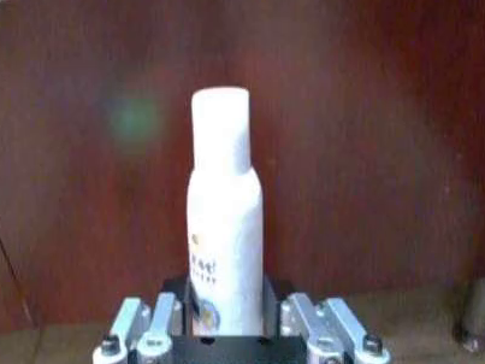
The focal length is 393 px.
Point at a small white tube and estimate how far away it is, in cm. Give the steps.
Location: (225, 211)
Edge pixels: (186, 212), (262, 212)
Size in the image = 262 - 186 = 76 px
Actual size ≈ 3.9 cm
Distance = focal length × actual size / size in the image = 393 × 3.9 / 76 = 20.2 cm
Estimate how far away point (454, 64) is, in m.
0.438
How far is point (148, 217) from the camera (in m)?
0.519
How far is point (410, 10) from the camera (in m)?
0.412
